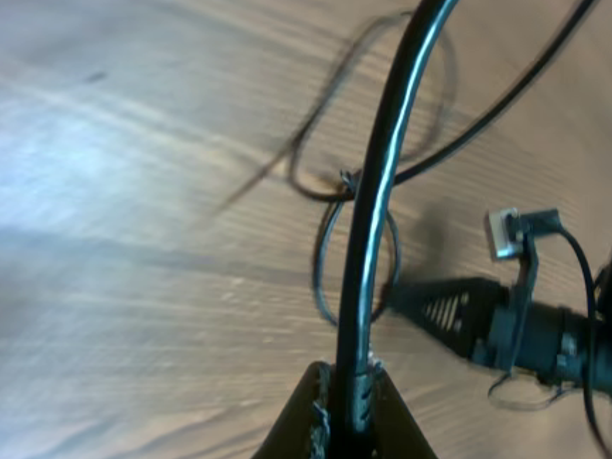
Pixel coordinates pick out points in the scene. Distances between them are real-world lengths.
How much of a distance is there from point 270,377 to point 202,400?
0.05 metres

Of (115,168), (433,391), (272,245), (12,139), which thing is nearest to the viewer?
(12,139)

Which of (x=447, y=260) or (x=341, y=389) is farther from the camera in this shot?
(x=447, y=260)

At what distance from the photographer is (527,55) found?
0.54 metres

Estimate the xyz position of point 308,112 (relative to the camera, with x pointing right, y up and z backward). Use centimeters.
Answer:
(0.3, 8.2, -32.2)

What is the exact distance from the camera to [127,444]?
0.839ft

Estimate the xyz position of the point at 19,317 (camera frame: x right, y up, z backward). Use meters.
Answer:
(-0.129, -0.040, -0.222)

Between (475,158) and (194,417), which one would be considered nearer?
(194,417)

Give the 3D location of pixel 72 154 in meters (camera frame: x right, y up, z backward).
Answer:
(-0.111, 0.036, -0.231)

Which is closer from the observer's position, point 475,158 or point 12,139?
point 12,139

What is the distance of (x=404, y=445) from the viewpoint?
0.06 m

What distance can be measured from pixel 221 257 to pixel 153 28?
0.13m

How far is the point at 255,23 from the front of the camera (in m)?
0.29

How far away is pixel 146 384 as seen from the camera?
26.1 cm

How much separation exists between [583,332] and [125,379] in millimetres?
304

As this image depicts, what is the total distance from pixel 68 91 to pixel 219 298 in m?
0.14

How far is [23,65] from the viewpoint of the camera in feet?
0.71

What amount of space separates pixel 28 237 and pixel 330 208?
0.19 metres

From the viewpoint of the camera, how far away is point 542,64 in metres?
0.54

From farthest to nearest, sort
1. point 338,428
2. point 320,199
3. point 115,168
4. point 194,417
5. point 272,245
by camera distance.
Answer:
point 320,199 > point 272,245 > point 194,417 > point 115,168 > point 338,428

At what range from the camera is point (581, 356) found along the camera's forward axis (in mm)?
312

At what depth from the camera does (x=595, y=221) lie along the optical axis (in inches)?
28.69

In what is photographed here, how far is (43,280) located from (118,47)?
0.394 feet
